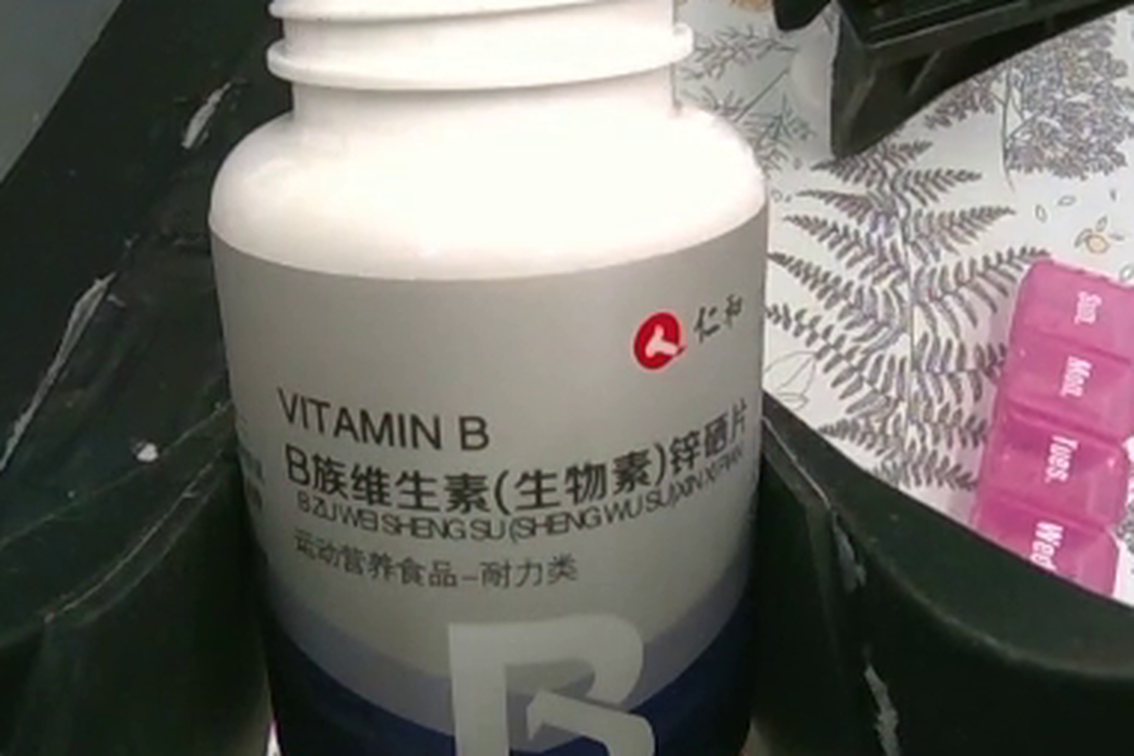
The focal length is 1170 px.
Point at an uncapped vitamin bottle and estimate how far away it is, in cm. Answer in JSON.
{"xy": [492, 421], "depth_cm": 8.9}
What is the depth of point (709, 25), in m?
0.459
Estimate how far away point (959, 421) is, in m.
0.372
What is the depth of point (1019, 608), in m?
0.077
